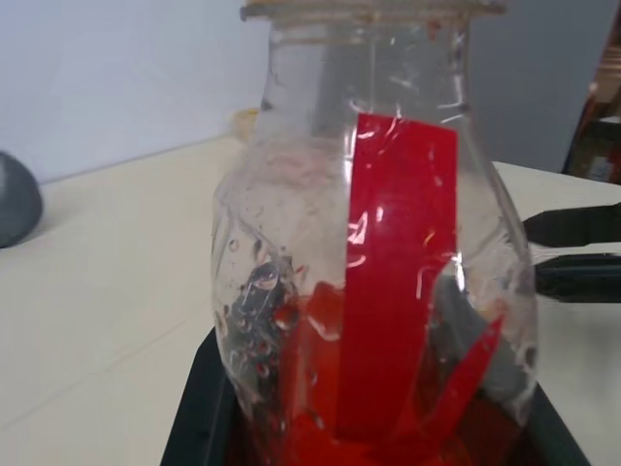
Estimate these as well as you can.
At what distance from the camera does point (224, 381) appear? Give it in mm. Just the number.
Answer:
65
Which one's nearer, point (200, 382) or point (19, 242)?
Answer:
point (200, 382)
How far apart are point (19, 242) and point (38, 406) in real space, point to point? Give it in mm. Just the number.
Answer:
250
Find the distance between point (187, 386) and the camera. Give it in mm. Just the number.
Answer:
65
Could you estimate how far point (38, 406) is from the camera? Give it in mm. Just the number.
Answer:
237
